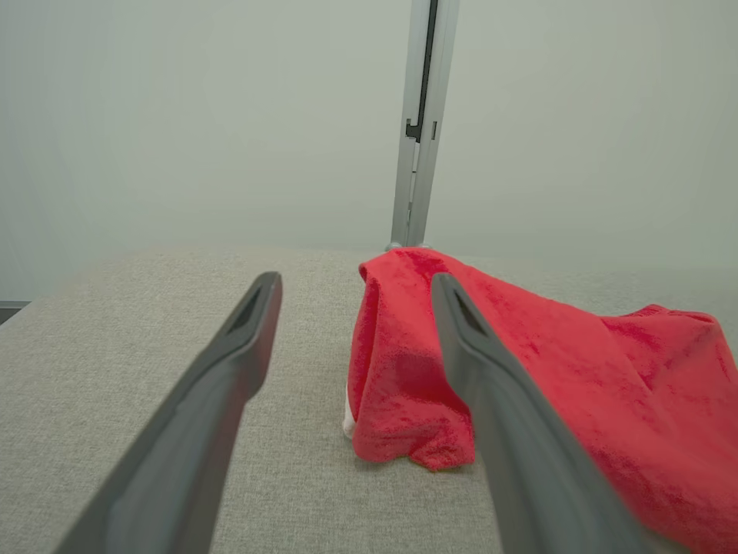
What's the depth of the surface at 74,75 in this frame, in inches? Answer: 25.2
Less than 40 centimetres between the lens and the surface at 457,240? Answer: no
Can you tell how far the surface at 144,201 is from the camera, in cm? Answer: 76.6
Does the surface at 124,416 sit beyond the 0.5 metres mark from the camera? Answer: no
